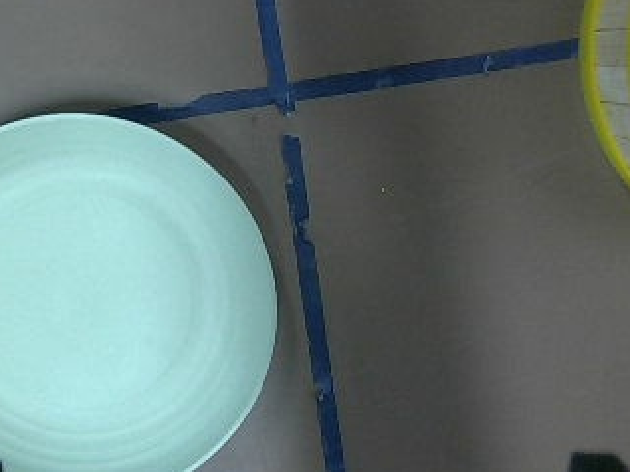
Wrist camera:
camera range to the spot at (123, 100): 467 mm
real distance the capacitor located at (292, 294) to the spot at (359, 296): no capacitor in view
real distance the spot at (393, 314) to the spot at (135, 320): 138 mm
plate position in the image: (74, 306)
